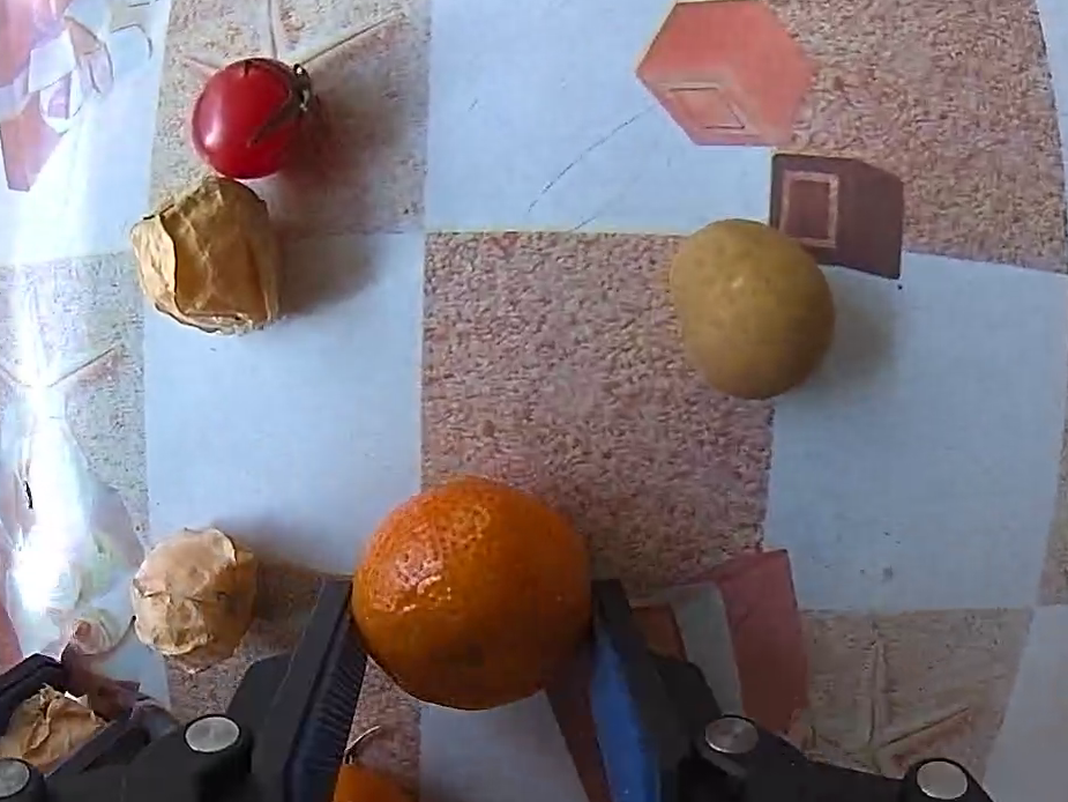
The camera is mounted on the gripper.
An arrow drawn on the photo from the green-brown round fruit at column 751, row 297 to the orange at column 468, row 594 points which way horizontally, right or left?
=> left
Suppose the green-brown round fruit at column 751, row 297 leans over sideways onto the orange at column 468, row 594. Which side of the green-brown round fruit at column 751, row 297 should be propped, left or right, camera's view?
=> left
